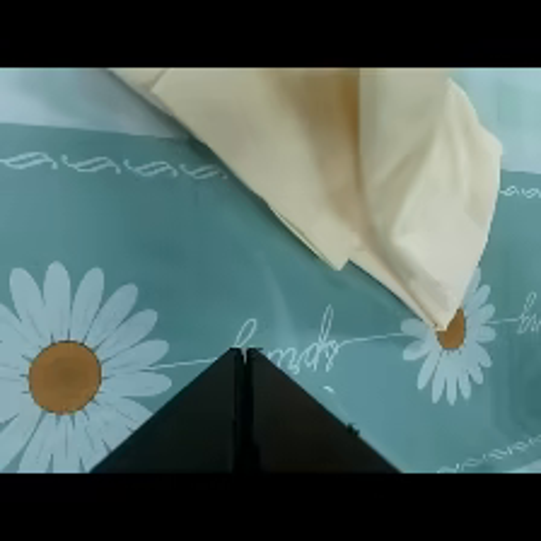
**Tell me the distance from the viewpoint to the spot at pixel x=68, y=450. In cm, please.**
30.3cm

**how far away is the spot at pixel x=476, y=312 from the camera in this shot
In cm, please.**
49.7cm

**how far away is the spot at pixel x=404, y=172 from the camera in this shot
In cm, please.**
43.3cm

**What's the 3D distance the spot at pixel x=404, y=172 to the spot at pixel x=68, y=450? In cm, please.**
29.9cm

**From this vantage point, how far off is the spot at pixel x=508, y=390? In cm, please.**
51.8cm

